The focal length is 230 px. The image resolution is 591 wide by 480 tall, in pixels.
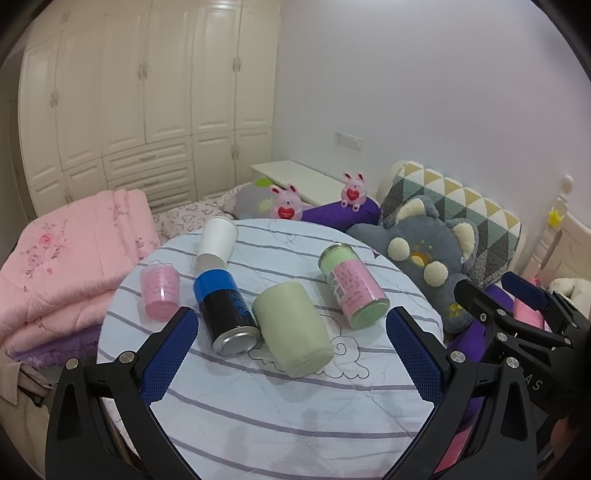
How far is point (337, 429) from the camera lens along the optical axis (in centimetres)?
18.8

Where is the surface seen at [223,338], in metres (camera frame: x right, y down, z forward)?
(-0.077, 0.109, 0.236)

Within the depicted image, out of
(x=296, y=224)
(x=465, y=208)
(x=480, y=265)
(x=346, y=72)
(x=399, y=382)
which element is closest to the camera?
(x=399, y=382)

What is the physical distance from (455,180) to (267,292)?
3.592 feet

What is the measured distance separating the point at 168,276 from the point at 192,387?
0.16 m

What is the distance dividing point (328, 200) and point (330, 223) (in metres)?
0.43

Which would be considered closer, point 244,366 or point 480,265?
point 244,366

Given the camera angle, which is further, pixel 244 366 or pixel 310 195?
pixel 310 195

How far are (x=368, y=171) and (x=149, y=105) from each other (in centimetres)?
169.9

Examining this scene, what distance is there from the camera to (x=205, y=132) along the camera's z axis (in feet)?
5.53

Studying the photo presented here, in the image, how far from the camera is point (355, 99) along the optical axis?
119.8 centimetres

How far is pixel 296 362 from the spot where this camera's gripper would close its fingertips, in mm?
127

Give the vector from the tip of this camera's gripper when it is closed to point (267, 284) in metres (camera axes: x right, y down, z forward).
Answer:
(-0.038, 0.035, 0.246)

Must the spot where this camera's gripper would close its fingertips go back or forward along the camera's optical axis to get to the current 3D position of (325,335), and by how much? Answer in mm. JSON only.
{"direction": "forward", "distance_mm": 116}

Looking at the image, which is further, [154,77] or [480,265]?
[154,77]

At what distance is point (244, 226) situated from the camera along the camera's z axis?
1.705 ft

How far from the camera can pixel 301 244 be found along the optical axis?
477mm

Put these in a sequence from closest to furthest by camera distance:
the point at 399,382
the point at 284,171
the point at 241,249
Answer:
1. the point at 399,382
2. the point at 241,249
3. the point at 284,171

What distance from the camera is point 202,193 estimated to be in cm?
195.3

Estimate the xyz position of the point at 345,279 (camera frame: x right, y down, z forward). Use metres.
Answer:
(0.080, 0.053, 0.322)

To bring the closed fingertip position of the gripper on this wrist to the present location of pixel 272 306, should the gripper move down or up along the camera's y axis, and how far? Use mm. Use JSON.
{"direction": "down", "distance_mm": 41}

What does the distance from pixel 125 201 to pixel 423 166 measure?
1.65 metres

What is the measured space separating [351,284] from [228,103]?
6.381 feet

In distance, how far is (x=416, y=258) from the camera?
29.99 inches

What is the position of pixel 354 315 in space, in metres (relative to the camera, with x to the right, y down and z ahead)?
(0.087, 0.098, 0.288)

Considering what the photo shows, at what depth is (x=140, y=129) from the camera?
133.4 centimetres

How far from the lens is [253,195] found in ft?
4.27
